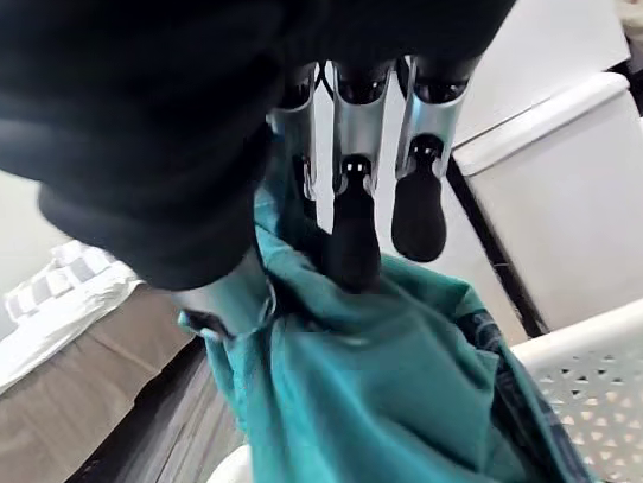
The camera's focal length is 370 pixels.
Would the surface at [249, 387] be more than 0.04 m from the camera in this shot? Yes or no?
yes
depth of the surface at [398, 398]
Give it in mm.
77 mm
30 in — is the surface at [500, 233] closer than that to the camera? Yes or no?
yes
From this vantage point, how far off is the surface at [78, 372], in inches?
38.3 in
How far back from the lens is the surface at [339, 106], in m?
0.114 m
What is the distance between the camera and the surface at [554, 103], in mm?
364 mm
